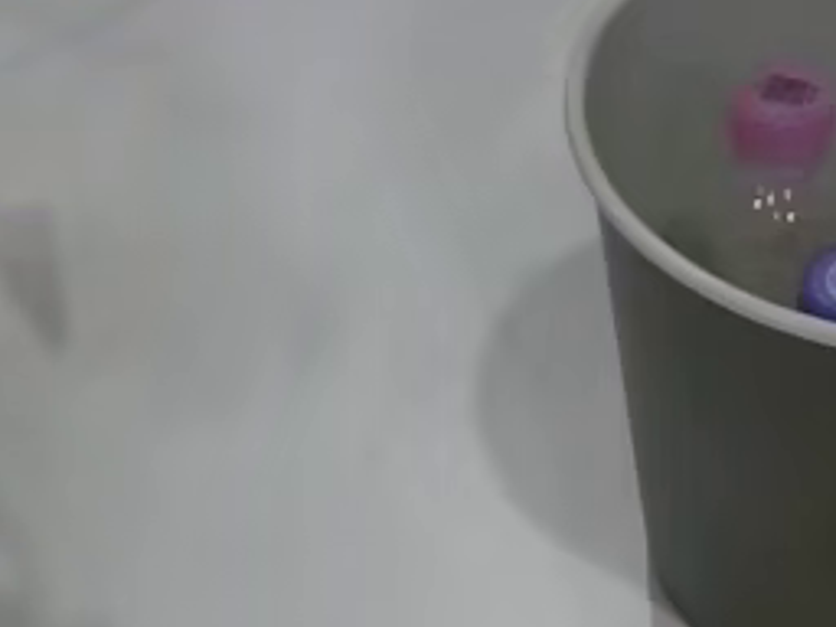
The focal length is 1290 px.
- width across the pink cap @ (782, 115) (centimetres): 3.6
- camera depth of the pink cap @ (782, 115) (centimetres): 44.3
